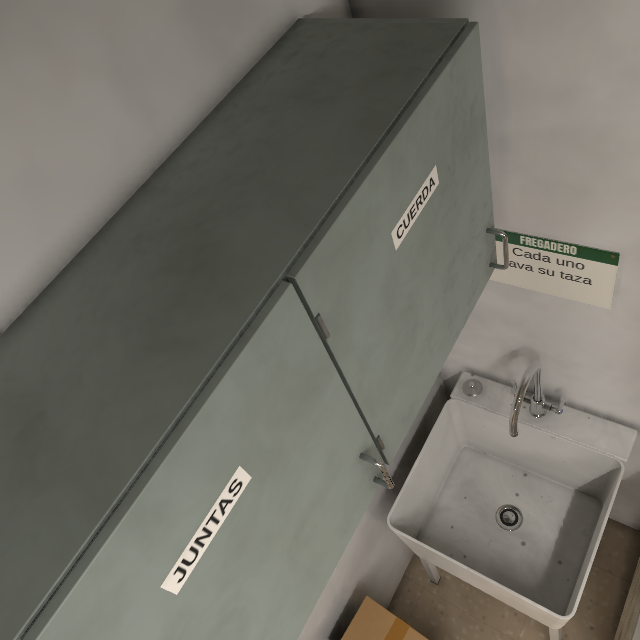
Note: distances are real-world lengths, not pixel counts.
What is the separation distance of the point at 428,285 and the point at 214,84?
0.456 metres

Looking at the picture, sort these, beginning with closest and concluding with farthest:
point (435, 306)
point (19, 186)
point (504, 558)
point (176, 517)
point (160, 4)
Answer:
point (176, 517), point (19, 186), point (160, 4), point (435, 306), point (504, 558)

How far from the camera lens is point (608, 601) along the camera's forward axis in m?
2.188

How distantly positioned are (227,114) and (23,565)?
0.641 m

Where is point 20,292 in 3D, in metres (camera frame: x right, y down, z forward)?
(-0.372, -0.034, 0.704)

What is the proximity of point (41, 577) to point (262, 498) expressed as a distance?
259 millimetres

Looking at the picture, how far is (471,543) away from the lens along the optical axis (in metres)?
1.937

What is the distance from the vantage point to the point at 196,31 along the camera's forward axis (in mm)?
810

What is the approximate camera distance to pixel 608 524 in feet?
7.687

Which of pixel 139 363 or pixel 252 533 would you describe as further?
pixel 252 533

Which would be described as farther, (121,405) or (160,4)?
(160,4)

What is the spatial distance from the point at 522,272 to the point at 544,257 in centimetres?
9.1

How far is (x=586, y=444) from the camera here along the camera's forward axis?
67.56 inches

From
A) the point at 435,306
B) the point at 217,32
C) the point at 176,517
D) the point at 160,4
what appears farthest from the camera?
the point at 435,306

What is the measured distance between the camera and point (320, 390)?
2.374 feet

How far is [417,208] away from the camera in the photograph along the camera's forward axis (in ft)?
2.647

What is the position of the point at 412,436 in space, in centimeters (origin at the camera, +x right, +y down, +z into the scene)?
(33.5, 42.2, 205.5)

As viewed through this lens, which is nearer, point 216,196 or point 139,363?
point 139,363

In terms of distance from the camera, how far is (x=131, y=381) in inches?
23.08

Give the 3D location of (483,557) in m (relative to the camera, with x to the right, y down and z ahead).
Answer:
(0.548, 0.796, 1.901)

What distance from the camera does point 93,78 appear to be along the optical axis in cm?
70.5

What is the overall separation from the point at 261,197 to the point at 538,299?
100.3cm

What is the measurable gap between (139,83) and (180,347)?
1.292ft
